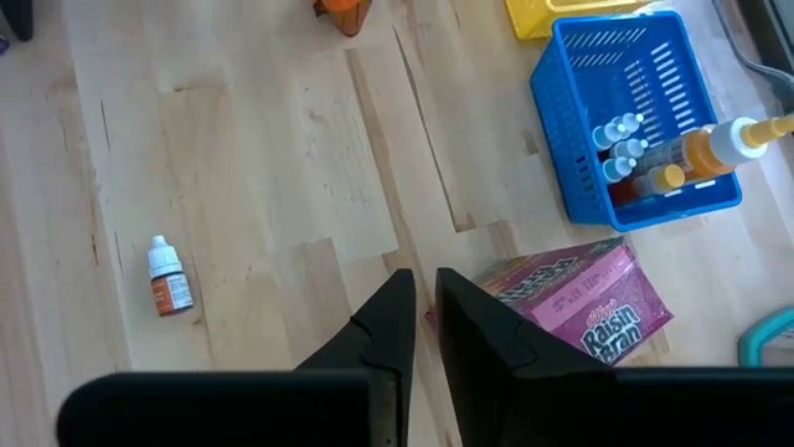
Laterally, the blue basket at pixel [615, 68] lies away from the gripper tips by 0.18m right.
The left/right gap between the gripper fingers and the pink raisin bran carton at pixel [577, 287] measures 0.07m right.
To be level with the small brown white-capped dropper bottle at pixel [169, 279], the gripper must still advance 0.11m.
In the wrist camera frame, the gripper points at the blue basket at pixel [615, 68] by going up.
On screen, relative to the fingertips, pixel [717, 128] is higher.
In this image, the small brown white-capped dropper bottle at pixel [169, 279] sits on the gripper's left.
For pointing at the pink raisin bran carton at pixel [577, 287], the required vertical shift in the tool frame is down.
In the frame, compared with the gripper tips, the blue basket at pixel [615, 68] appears higher.
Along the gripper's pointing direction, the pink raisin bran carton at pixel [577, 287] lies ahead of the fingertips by 0.05m.
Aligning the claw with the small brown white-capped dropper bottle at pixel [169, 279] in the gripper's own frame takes 0.14m left and 0.06m down.
